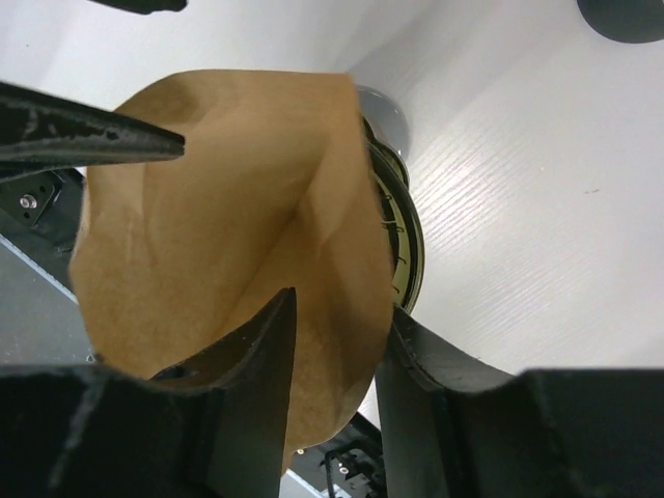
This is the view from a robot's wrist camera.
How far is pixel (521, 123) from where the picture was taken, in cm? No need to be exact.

30

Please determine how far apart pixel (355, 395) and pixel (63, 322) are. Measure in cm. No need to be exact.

46

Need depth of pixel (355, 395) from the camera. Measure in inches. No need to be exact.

5

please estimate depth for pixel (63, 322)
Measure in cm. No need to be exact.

46

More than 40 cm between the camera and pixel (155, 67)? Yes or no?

No.

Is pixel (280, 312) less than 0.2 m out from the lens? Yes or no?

Yes.

